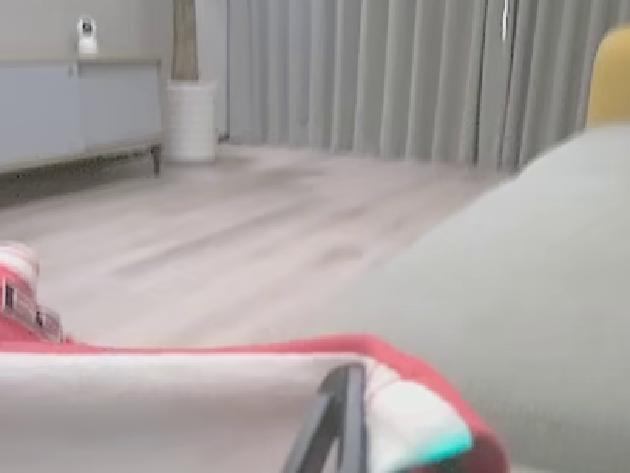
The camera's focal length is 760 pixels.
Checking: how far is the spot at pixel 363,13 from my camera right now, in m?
About 4.038m.
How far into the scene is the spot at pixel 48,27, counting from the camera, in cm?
About 328.3cm.
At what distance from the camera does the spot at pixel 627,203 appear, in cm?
About 123.5cm.
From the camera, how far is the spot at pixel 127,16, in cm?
About 366.5cm.
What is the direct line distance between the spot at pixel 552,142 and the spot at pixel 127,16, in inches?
About 82.0in.
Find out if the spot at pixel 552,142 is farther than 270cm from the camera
Yes.
